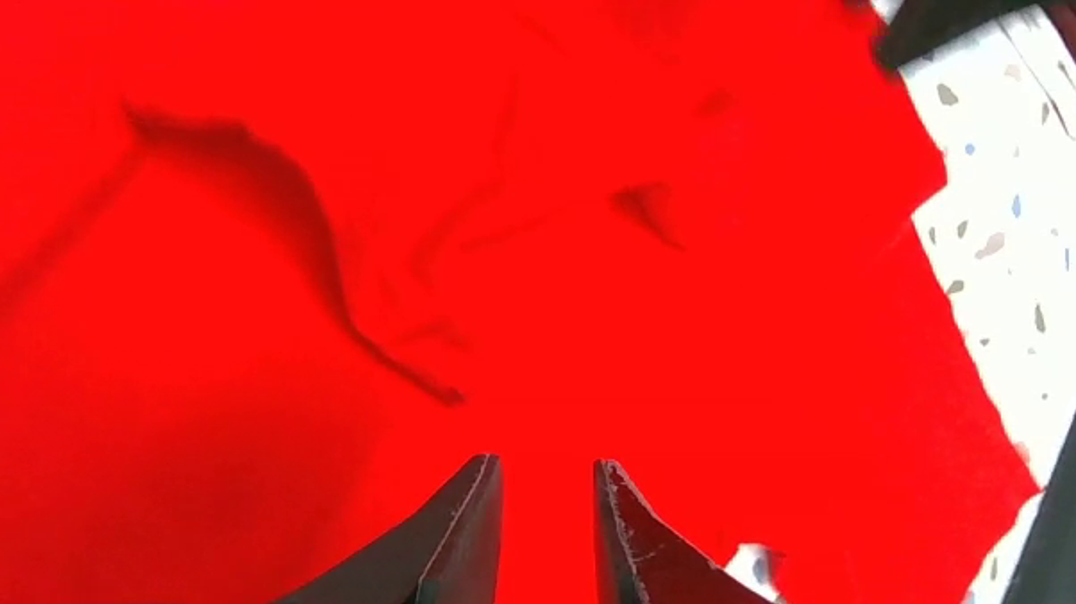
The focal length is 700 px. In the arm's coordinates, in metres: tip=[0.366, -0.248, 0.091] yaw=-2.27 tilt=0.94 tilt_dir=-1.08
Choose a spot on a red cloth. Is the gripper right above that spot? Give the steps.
Red cloth: pixel (386, 134)
Going straight down, the gripper lands at: (439, 435)
Error right in the image ≈ -0.018 m
Error up in the image ≈ 0.091 m
Image right, in the arm's axes = (cos(yaw), sin(yaw)) = (cos(-2.27), sin(-2.27)) = (-0.644, -0.765)
Image up, in the arm's axes = (-sin(yaw), cos(yaw)) = (0.765, -0.644)
Move = error right · image right + error up · image up = -0.018 · (-0.644, -0.765) + 0.091 · (0.765, -0.644) = (0.081, -0.045) m
New position = tip + move = (0.366, -0.248) + (0.081, -0.045) = (0.447, -0.293) m
Length of the move = √(0.081² + (-0.045)²) = 0.093 m
Lined up (within 0.02 m)? 0.093 ≥ 0.02, so no
